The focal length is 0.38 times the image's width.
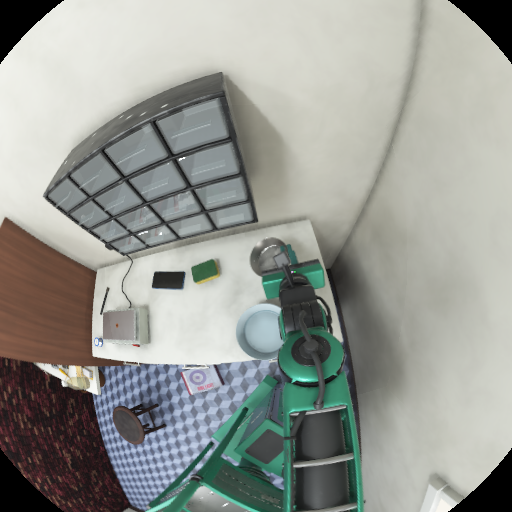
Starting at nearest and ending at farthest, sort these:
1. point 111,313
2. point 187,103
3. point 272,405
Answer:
1. point 187,103
2. point 111,313
3. point 272,405

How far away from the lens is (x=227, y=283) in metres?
0.668

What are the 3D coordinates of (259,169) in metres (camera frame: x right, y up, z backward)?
(0.009, 0.235, -0.488)

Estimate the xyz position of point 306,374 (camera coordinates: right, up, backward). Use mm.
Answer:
(53, -123, -170)

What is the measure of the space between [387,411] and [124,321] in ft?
4.042

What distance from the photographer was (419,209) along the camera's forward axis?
1.244 ft

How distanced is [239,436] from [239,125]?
5.063 feet

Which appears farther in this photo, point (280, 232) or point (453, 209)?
point (280, 232)

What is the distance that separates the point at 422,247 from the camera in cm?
39.7

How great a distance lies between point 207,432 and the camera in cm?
104.5

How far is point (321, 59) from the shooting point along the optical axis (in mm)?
217

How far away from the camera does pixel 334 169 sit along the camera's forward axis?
0.511 meters

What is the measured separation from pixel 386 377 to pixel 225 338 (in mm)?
754

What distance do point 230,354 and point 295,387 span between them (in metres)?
0.457

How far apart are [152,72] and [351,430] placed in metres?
0.579

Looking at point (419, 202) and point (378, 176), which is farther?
point (378, 176)

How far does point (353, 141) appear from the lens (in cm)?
41.4

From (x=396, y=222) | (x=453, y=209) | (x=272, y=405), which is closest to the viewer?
(x=453, y=209)

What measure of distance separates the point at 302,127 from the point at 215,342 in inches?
26.57

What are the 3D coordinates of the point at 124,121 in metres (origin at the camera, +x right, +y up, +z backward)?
(-0.213, 0.217, -0.206)

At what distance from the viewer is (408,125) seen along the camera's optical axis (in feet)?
0.998

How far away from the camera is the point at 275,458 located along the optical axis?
0.413 meters
